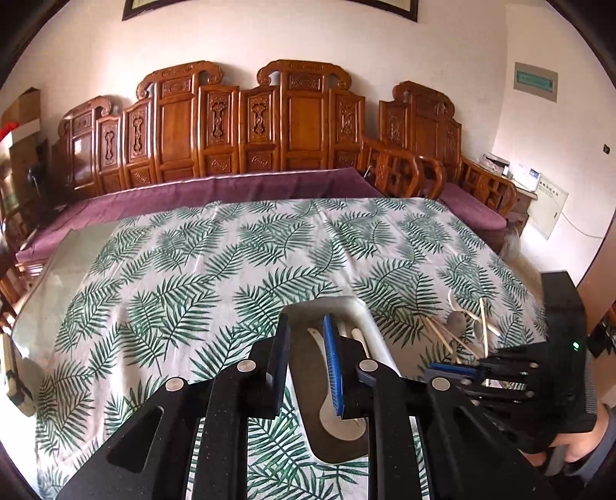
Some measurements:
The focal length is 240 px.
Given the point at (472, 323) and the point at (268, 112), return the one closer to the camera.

point at (472, 323)

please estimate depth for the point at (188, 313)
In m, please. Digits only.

0.347

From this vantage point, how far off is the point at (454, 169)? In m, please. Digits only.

1.397

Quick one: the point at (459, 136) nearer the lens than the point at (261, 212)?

No.

